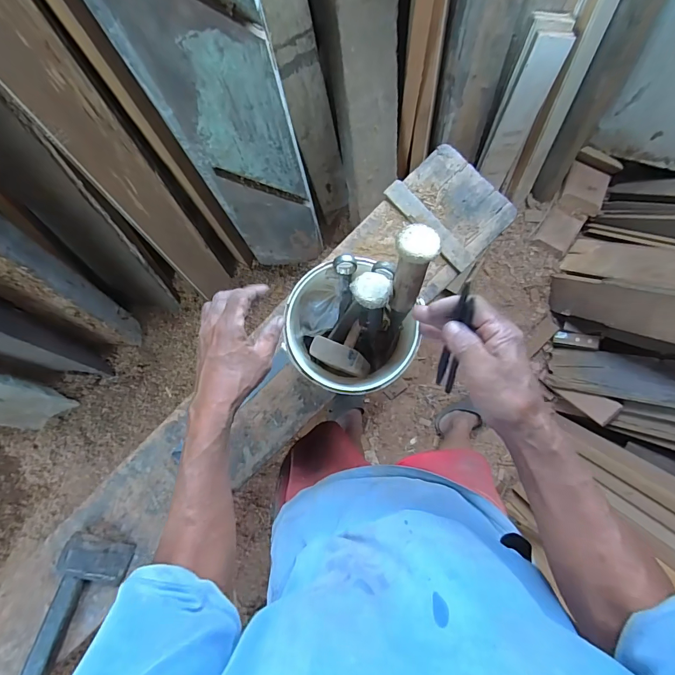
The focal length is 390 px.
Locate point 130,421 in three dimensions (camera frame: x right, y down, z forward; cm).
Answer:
(-60.1, 24.4, 113.7)

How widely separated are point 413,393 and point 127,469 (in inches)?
33.11

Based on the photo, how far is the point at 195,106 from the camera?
62.1 centimetres

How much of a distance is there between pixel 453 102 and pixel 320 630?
38.14 inches

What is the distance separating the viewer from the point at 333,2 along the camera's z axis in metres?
0.641

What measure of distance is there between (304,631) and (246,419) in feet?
1.446

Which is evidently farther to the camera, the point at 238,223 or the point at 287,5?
the point at 238,223

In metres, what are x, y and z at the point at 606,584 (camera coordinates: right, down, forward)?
(0.223, 0.205, 0.324)

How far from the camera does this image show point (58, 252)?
2.663 ft

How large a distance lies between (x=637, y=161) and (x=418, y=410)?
925 mm

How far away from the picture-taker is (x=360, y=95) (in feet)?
2.526

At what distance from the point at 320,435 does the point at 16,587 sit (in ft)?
1.949

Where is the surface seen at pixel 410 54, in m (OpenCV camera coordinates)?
(0.138, -0.538, 0.748)

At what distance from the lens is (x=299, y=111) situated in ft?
2.730

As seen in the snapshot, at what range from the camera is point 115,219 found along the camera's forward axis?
2.598 ft

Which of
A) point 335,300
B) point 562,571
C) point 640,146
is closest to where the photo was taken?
point 562,571

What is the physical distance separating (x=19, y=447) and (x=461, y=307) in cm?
121.6

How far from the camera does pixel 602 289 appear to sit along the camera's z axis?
3.393ft

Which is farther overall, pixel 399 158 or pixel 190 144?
pixel 399 158

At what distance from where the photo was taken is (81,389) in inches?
41.32

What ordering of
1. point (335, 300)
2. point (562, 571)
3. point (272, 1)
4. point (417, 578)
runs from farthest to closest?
point (272, 1) > point (335, 300) > point (562, 571) > point (417, 578)

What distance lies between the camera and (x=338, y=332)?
598mm

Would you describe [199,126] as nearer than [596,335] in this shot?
Yes
